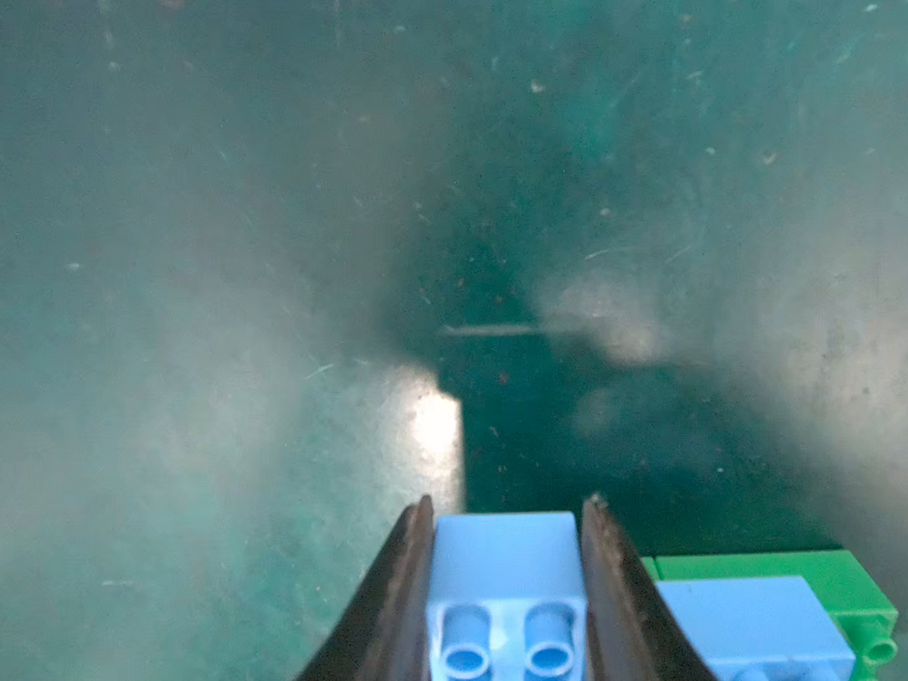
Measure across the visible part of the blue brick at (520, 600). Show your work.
Real span: about 2.9 cm
Opposite edges: (428, 600), (585, 600)
Span in the image = 585 - 428 = 157 px
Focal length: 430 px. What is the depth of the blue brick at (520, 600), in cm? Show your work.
Distance = focal length * real span / span in the image = 430 * 2.9 / 157 = 7.9 cm
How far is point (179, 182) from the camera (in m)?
0.097
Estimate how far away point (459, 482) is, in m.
0.128
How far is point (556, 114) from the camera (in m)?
0.095
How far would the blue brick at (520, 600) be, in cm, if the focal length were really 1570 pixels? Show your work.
Distance = focal length * real span / span in the image = 1570 * 2.9 / 157 = 29.0 cm
